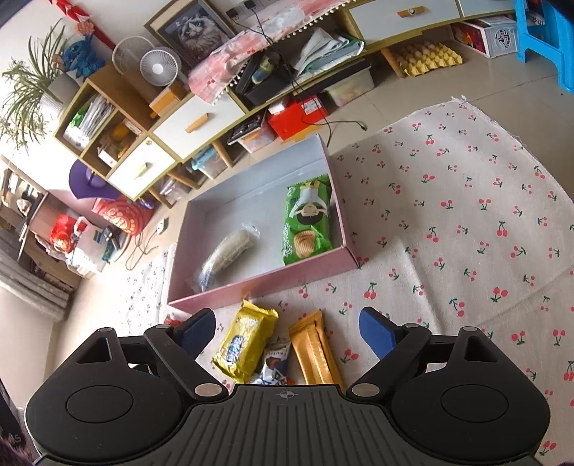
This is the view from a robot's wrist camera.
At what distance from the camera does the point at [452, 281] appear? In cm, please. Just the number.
21.0
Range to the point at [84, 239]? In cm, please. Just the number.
141.3
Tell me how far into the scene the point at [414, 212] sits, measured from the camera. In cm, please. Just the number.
26.3
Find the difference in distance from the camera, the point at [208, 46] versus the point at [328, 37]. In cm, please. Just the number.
12.5
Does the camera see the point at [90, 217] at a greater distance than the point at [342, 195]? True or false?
true
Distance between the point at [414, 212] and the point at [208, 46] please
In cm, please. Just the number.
115.7
